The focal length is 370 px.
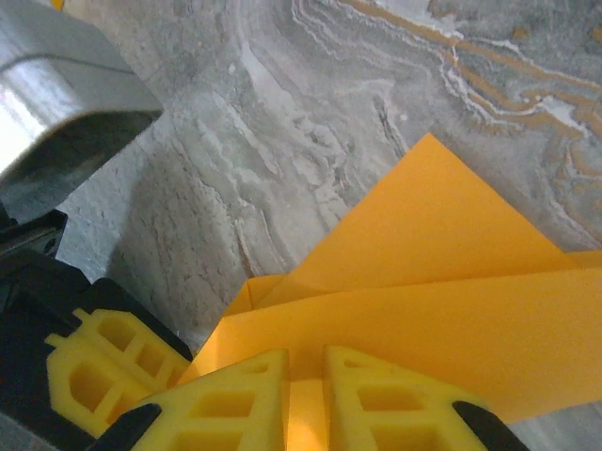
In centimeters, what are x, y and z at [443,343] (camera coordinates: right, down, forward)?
(3.2, 2.7, 8.4)

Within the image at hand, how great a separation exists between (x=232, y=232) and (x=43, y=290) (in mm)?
52

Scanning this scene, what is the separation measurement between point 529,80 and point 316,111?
49 millimetres

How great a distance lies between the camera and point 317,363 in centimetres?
9.7

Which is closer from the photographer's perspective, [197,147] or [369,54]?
[369,54]

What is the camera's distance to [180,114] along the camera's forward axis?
118mm

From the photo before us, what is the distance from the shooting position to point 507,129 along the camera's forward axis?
8.0 centimetres

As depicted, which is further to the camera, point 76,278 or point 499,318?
point 76,278

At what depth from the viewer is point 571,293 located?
0.237 feet

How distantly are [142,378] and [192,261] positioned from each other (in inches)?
1.50

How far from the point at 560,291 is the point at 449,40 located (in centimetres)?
6.0

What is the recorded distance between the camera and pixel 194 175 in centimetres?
11.8

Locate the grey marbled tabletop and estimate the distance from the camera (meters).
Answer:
(282,113), 0.103 meters

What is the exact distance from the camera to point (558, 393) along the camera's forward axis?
0.076m

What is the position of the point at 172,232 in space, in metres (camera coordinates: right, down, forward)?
(-0.044, 0.002, 0.124)

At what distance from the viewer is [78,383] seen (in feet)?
0.279

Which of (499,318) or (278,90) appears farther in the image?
(278,90)

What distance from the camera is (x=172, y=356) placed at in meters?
0.114
